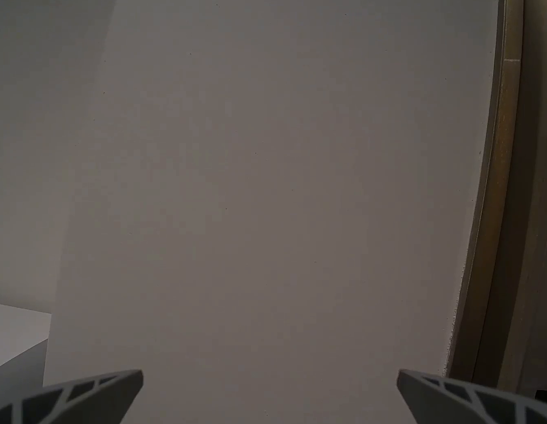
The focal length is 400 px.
Question: Can you tell if the surface at x=195, y=63 is more than 160 millimetres away from the camera?
A: Yes
B: No
Answer: A

Question: Which is closest to the camera between the surface at x=197, y=405 and the surface at x=415, y=87?
A: the surface at x=415, y=87
B: the surface at x=197, y=405
Answer: B

Question: I want to know how far the surface at x=182, y=227 is from the camera.
A: 250 millimetres
B: 129 millimetres
Answer: A

Question: How far away from the viewer does the surface at x=99, y=279 sit?
A: 441 millimetres
B: 818 millimetres
C: 238 millimetres
Answer: C

Question: The surface at x=197, y=405 to the surface at x=318, y=86, how far?
A: 372 millimetres
B: 226 millimetres
Answer: B

Question: In three-dimensional space, how far apart are the surface at x=182, y=227 and the surface at x=99, y=279?
A: 30 millimetres
B: 61 millimetres
C: 125 millimetres
Answer: B

Question: Distance from the surface at x=493, y=16 to the surface at x=195, y=63?
A: 210 millimetres
B: 340 millimetres
Answer: A

